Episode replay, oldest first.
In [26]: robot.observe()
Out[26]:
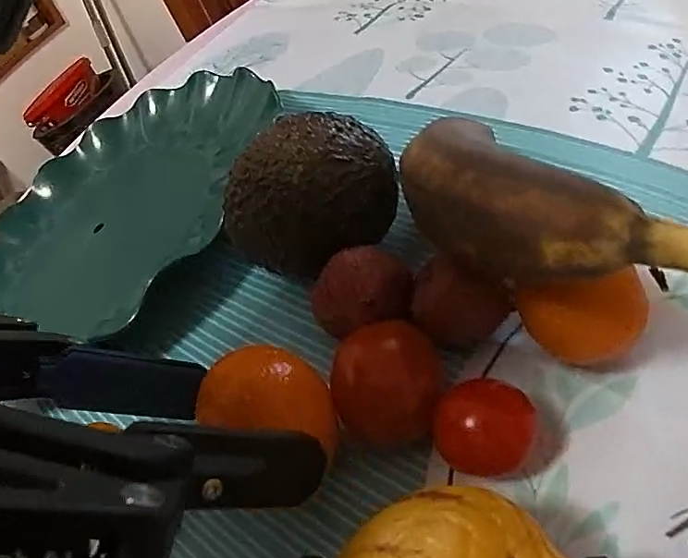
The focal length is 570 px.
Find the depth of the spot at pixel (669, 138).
21.4 cm
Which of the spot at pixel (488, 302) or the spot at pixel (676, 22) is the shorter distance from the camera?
The spot at pixel (488, 302)
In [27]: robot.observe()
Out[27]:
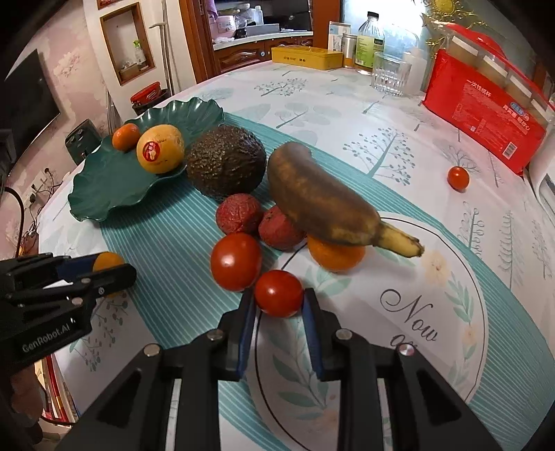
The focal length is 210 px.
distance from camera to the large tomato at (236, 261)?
12.1 cm
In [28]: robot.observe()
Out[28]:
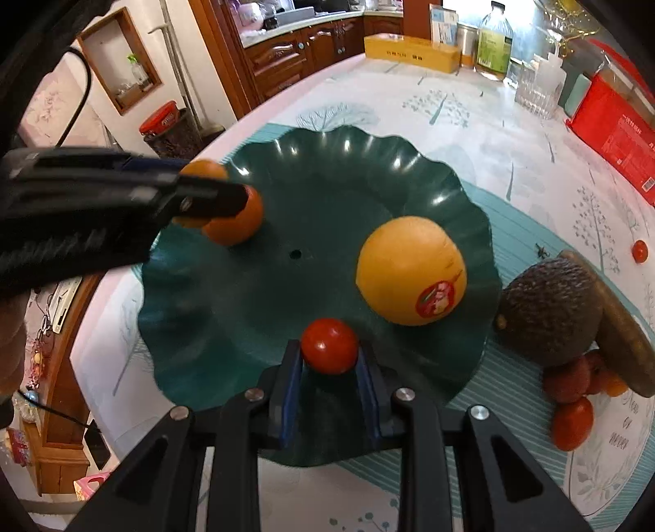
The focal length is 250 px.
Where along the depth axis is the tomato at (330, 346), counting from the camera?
11.0 cm
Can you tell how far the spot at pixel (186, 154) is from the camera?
92.8 cm
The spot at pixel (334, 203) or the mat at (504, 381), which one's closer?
The mat at (504, 381)
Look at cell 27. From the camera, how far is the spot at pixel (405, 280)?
13.5 cm
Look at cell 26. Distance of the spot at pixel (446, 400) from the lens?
14.6 cm
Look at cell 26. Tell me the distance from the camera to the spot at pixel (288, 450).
12.8 cm
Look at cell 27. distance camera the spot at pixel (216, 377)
6.6 cm
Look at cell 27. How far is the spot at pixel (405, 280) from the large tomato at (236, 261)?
12.1 cm
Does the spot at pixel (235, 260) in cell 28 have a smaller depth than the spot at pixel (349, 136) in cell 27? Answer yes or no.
Yes
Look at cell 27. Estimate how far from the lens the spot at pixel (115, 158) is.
23.0 cm
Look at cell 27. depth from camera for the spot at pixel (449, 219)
16.0 cm
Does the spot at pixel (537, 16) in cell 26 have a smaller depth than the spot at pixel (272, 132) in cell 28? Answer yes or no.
No
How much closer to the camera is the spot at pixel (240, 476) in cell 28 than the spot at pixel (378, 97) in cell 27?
26.0 cm
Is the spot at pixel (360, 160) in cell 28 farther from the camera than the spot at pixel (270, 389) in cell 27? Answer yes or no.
Yes
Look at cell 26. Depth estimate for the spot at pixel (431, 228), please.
14.8 cm
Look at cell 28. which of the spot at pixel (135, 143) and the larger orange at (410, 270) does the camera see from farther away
The spot at pixel (135, 143)
